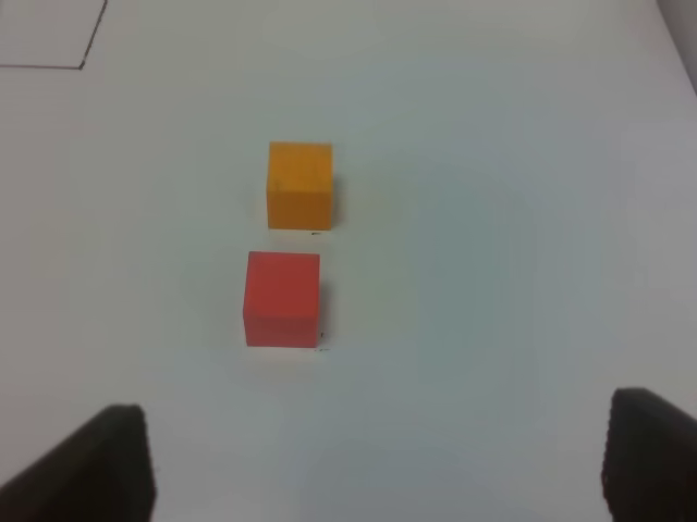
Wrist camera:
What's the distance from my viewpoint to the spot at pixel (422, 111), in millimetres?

531

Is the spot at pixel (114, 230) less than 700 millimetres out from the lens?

yes

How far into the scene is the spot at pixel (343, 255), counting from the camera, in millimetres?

436

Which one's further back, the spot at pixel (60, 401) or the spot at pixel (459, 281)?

spot at pixel (459, 281)

